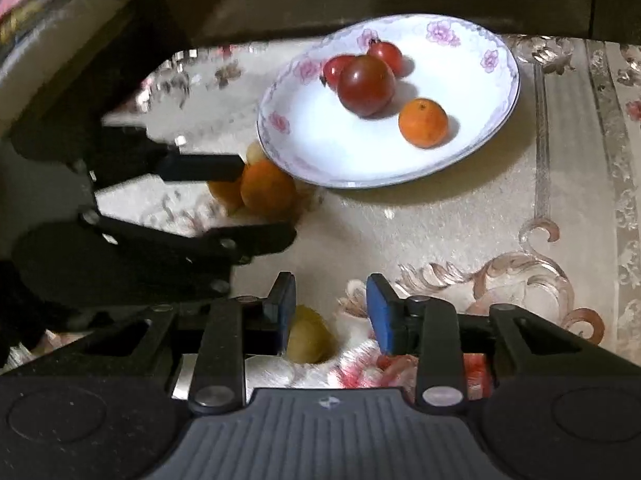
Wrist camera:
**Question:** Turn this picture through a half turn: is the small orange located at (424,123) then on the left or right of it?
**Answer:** Left

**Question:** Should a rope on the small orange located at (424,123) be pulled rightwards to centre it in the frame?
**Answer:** No

